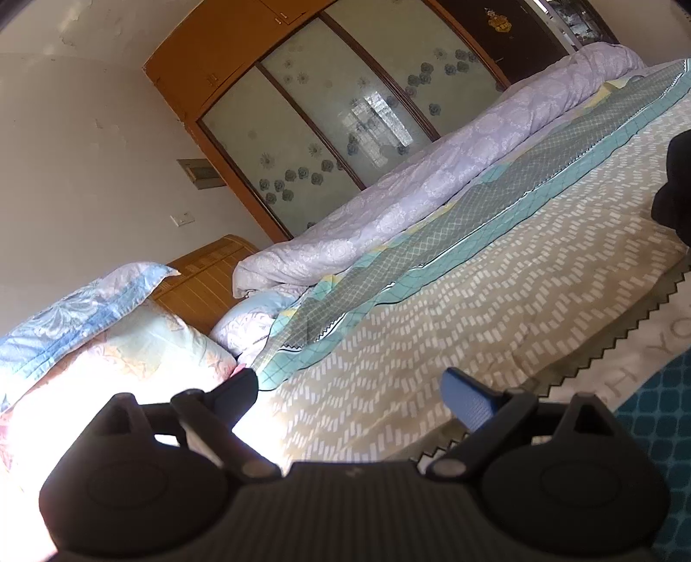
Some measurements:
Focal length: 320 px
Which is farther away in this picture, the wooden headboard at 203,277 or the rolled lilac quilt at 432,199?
wooden headboard
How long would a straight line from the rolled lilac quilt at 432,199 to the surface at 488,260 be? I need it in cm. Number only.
62
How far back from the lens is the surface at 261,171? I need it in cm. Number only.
224
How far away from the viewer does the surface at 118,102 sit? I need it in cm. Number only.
150
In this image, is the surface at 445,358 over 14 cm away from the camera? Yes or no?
Yes
